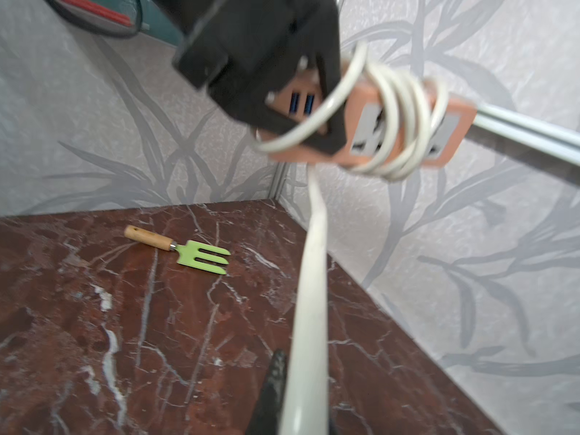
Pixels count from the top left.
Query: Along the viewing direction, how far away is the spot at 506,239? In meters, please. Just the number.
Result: 0.407
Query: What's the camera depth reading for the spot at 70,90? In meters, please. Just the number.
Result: 0.412
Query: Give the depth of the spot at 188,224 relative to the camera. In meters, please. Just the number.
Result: 0.547
